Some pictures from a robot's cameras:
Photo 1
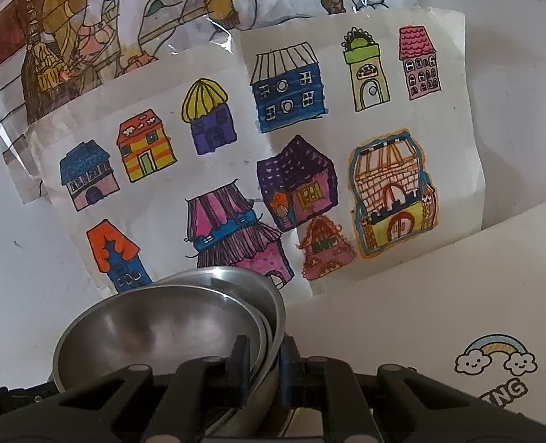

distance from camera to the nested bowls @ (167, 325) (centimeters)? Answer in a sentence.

The depth is 19.1 cm.

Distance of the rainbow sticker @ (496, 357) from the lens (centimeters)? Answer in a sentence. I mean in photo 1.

The rainbow sticker @ (496, 357) sits about 17.3 cm away.

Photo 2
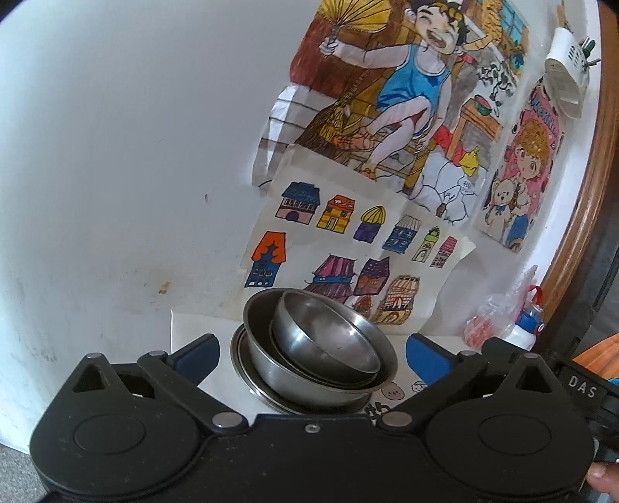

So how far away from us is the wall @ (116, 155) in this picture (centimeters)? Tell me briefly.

About 23.1 cm.

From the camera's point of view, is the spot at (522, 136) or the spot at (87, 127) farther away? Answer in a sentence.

That would be the spot at (522, 136).

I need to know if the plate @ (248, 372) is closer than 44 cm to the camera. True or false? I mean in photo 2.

true

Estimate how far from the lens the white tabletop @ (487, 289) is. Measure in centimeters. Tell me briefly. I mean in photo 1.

22.9 cm or so.

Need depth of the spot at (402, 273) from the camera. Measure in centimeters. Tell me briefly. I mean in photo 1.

Close to 28.4 cm.

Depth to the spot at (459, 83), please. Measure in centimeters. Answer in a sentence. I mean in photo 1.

I'd say 25.4 cm.

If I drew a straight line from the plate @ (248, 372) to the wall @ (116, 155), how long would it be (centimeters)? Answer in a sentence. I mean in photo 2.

I'd say 25.9 cm.

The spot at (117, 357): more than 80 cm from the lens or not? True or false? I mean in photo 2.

false

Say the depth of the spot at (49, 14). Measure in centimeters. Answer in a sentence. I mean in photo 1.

I'd say 18.6 cm.

